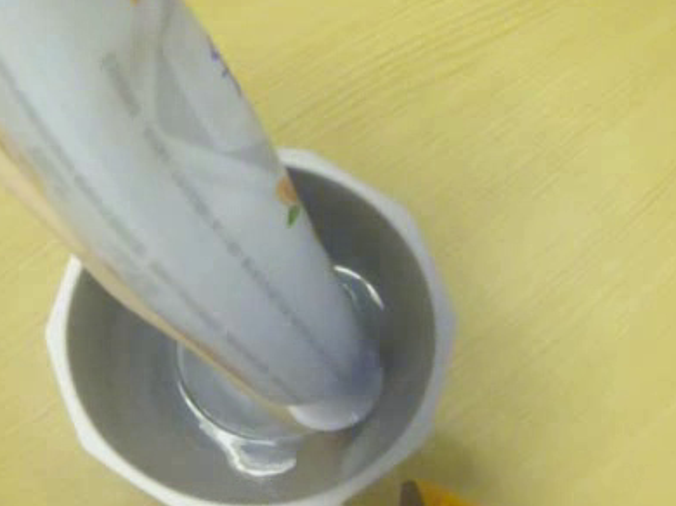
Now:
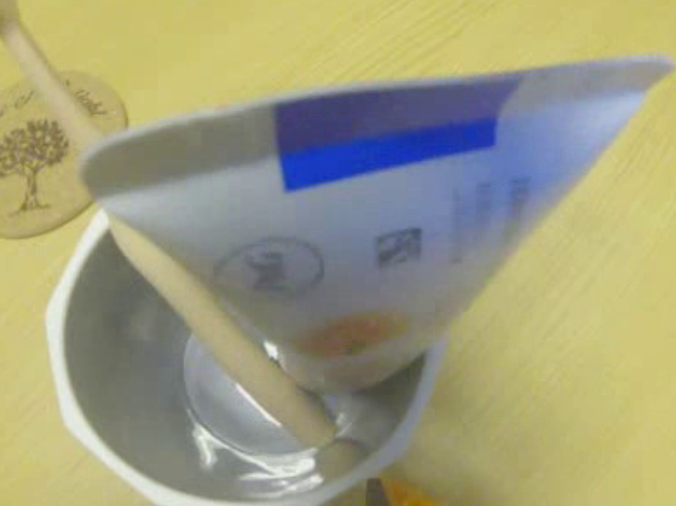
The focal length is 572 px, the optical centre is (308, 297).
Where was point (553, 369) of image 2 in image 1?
[524, 390]
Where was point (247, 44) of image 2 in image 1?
[288, 10]
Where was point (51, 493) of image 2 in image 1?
[13, 435]
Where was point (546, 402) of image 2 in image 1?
[510, 421]
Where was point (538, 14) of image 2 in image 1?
[593, 25]
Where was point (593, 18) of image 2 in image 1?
[649, 38]
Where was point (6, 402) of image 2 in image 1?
out of view
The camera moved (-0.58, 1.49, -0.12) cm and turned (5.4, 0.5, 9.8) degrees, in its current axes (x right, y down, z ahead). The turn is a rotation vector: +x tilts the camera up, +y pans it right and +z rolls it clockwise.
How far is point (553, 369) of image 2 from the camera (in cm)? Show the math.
In image 1: (524, 390)
Lens distortion: too large to triangulate
Depth by eye ≈ 22.2 cm
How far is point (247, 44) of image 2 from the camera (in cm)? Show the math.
In image 1: (288, 10)
Lens distortion: too large to triangulate
Depth by eye ≈ 26.8 cm
